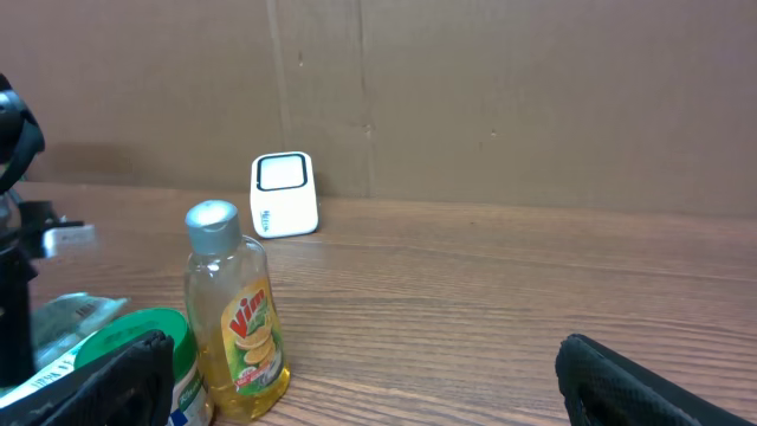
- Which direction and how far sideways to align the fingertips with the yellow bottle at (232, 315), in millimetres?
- Left by 93 mm.
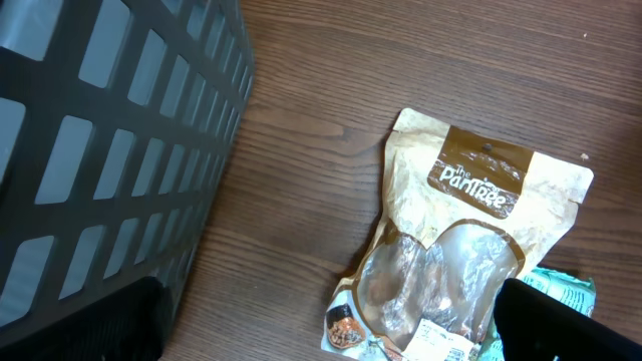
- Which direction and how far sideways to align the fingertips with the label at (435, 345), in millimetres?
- Right by 93 mm.
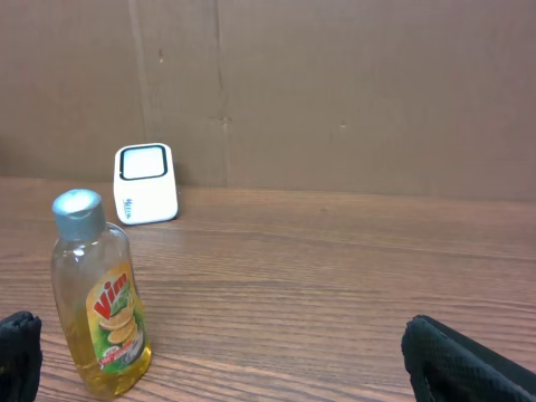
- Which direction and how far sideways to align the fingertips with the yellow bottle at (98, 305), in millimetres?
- Left by 93 mm.
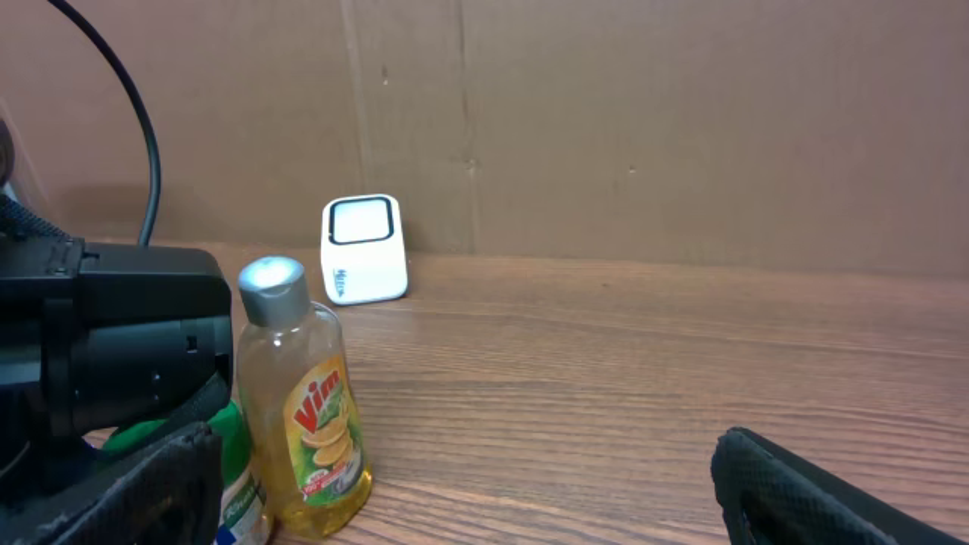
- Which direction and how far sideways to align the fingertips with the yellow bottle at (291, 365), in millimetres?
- Left by 95 mm.
